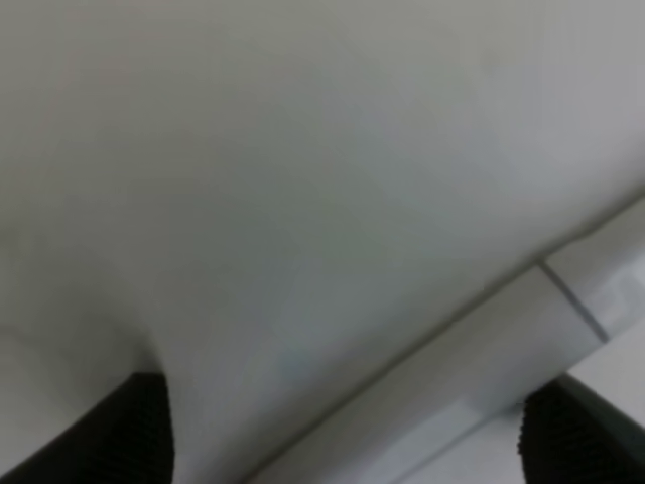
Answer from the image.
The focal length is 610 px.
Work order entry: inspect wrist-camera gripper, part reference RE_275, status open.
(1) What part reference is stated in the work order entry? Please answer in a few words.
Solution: RE_275
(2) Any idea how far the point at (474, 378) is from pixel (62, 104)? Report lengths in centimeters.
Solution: 9.3
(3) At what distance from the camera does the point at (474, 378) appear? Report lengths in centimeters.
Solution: 12.8
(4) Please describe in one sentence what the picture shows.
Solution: The picture is a blurry close-up of a plain grey-white surface bordered by a pale diagonal strip with dark seams, with two dark gripper tips visible at the lower edge.
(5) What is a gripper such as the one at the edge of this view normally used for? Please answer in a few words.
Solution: Grasping and holding objects
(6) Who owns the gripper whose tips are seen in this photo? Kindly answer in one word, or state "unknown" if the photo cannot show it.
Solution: Unknown
